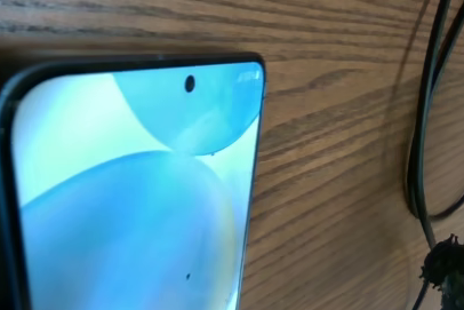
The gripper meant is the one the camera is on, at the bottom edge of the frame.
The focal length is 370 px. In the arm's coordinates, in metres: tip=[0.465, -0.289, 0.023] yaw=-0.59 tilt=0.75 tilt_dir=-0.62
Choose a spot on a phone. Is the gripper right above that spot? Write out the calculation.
Phone: at (112, 145)
Going straight down, the gripper lands at: (214, 257)
Offset right in the picture ≈ -0.023 m
Offset up in the picture ≈ 0.043 m
Picture right, in the arm's axes = (cos(yaw), sin(yaw)) = (cos(-0.59), sin(-0.59)) = (0.831, -0.556)
Picture up, in the arm's axes = (-sin(yaw), cos(yaw)) = (0.556, 0.831)
Move = offset right * picture right + offset up * picture up = -0.023 * (0.831, -0.556) + 0.043 * (0.556, 0.831) = (0.005, 0.049) m
New position = tip + move = (0.465, -0.289) + (0.005, 0.049) = (0.470, -0.240) m
Length of the move = sqrt(0.005^2 + 0.049^2) = 0.049 m
Lined up (within 0.02 m)? 0.049 >= 0.02, so no
